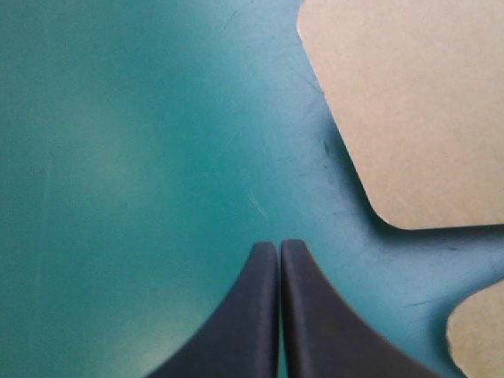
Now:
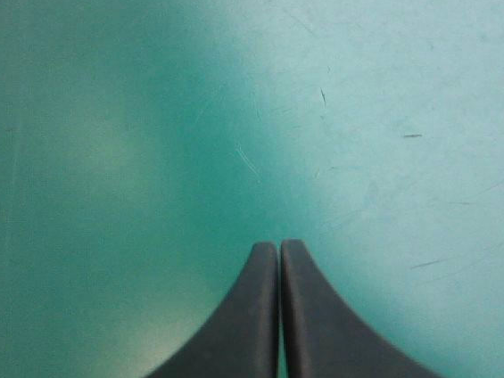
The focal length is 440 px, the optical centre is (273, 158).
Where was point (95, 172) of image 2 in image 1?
[118, 212]
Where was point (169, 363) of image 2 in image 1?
on the gripper
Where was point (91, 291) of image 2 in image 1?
[114, 324]
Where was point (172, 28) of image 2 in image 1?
[189, 80]
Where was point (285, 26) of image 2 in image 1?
[292, 82]
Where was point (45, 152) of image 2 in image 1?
[70, 192]
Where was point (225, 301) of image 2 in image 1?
on the gripper
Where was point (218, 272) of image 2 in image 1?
hidden
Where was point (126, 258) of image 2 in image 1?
[146, 294]
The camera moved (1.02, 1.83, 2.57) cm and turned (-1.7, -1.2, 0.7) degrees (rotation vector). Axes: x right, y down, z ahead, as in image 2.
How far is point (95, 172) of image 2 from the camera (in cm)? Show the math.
Same point in image 1: (118, 212)
Lens distortion: small
Corrected for the turn = (118, 212) rotated by (1.7, 1.2, -0.7) degrees = (129, 200)
Disparity in x = 129 - 95 = 34 px
Pixels from centre = 129 - 273 = -144 px
Depth = (focal length * move right - pixels from centre * move ahead) / disparity = (440 * 1.02 - (-144) * 2.57) / 34 = (448.8 - (-370.08)) / 34 = 818.88 / 34 = 24.1 cm
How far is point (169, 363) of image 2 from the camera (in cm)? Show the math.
Same point in image 1: it moves with the camera, so can't triangulate
Depth ~ 6.7 cm
